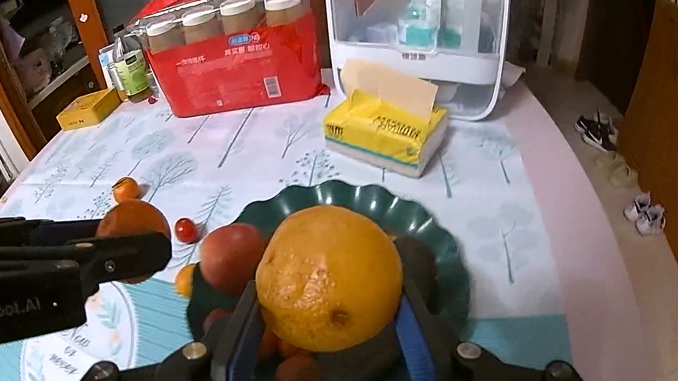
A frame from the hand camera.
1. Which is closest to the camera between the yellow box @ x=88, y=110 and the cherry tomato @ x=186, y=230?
the cherry tomato
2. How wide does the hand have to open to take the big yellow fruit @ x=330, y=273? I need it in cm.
4.8 cm
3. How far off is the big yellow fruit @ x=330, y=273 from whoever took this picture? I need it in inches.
3.7 in
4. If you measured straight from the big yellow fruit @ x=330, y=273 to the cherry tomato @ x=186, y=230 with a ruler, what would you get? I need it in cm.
28.0 cm
